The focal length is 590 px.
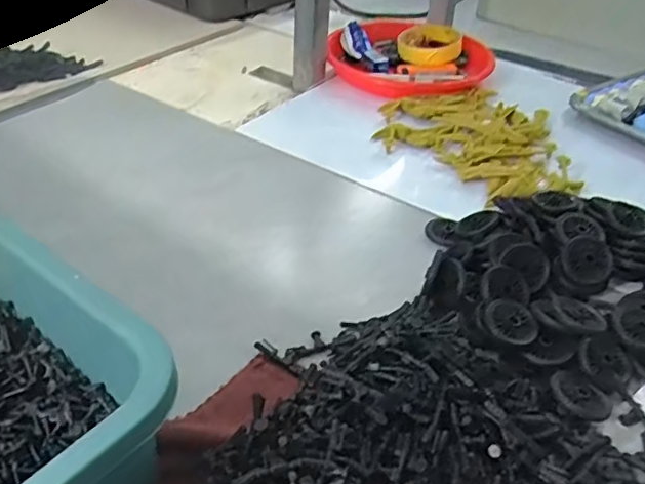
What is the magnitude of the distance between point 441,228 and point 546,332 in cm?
14.5

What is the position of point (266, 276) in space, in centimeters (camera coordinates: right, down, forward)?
(-4.5, 2.7, 47.3)

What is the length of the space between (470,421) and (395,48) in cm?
65.0

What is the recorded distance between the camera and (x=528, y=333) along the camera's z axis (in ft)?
1.335

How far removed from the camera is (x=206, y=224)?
525 millimetres

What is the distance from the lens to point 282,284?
1.531 feet

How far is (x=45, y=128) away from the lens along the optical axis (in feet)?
2.019

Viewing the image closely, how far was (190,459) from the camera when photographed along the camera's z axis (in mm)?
336

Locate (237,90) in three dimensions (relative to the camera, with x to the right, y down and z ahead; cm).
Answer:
(-11.0, -19.5, 76.8)

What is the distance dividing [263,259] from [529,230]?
217 mm

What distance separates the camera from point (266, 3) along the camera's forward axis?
96.7cm

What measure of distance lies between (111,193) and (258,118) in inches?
8.73

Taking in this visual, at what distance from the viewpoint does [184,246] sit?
1.647 ft

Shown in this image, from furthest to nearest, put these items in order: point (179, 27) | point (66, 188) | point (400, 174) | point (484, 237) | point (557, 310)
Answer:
point (179, 27) > point (400, 174) > point (66, 188) > point (484, 237) > point (557, 310)

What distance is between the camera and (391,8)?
3.359 ft

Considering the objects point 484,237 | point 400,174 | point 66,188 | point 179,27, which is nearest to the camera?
point 484,237

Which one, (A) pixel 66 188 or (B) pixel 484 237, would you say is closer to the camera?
(B) pixel 484 237

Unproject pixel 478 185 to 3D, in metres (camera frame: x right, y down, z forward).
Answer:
(0.154, -0.056, 0.588)

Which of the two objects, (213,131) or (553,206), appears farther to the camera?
(213,131)

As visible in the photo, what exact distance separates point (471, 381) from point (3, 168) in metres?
0.463

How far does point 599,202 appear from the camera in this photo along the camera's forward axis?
0.530m

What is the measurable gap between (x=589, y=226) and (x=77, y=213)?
1.448ft
